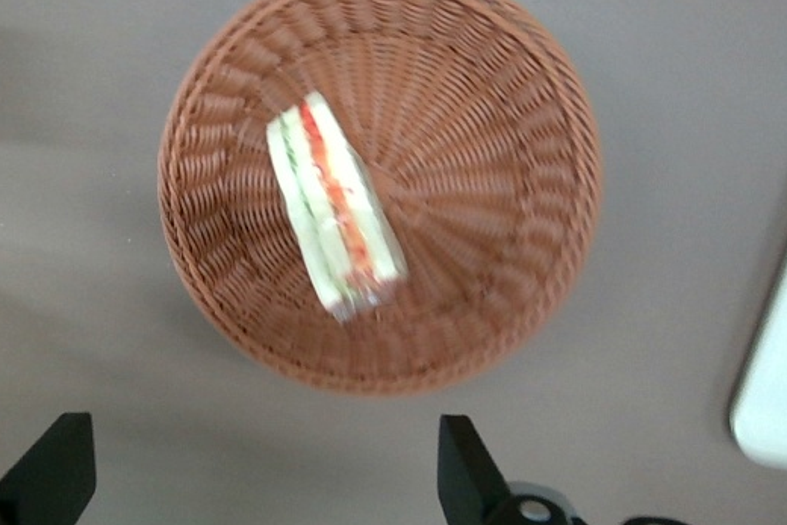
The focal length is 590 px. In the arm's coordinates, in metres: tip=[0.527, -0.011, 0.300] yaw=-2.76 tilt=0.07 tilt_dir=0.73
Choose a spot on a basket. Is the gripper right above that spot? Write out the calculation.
Basket: at (459, 105)
Where the gripper would land: (312, 265)
Error right in the picture: about 0.100 m
Error up in the picture: about 0.093 m
Picture right, in the arm's axes = (cos(yaw), sin(yaw)) = (cos(-2.76), sin(-2.76)) = (-0.928, -0.372)
Picture up, in the arm's axes = (-sin(yaw), cos(yaw)) = (0.372, -0.928)
Move = error right * picture right + error up * picture up = 0.100 * (-0.928, -0.372) + 0.093 * (0.372, -0.928) = (-0.058, -0.124) m
Target = tip + move = (0.527, -0.011) + (-0.058, -0.124) = (0.469, -0.135) m
Distance to move = sqrt((-0.058)^2 + (-0.124)^2) = 0.137 m
Lined up (within 0.02 m)? 0.137 >= 0.02, so no
